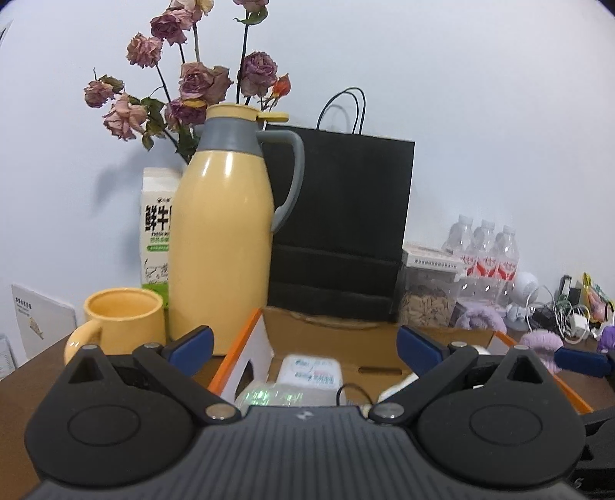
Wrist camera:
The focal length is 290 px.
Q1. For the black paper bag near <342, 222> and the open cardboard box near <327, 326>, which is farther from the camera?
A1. The black paper bag, I'd say.

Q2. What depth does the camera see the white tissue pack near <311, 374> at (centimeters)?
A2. About 25 centimeters.

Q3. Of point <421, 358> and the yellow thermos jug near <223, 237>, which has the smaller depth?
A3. Going with point <421, 358>.

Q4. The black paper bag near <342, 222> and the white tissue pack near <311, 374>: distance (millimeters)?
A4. Roughly 267 millimeters in a straight line.

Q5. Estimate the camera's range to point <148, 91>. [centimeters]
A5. Point <148, 91> sits about 52 centimeters away.

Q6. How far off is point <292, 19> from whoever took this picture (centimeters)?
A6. Approximately 48 centimeters.

